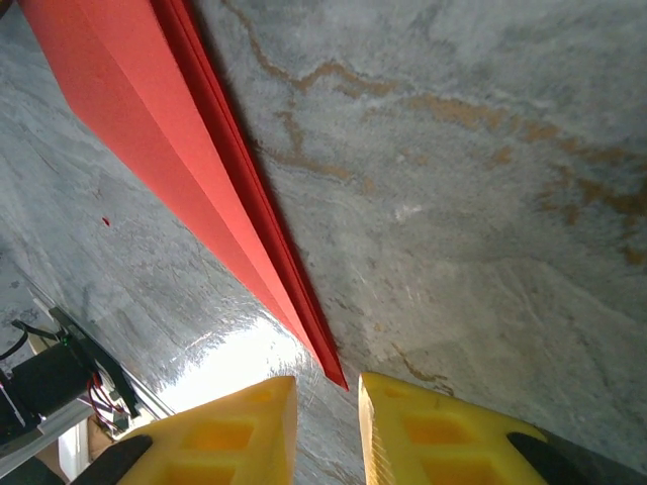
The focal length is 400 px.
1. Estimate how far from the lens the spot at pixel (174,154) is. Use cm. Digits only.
10
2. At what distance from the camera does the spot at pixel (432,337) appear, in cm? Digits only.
7
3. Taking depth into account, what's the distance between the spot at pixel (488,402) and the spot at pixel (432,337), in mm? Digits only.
15
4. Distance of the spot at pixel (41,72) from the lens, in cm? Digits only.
15
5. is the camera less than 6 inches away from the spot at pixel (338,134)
Yes.
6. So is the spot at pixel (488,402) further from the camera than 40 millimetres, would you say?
Yes.
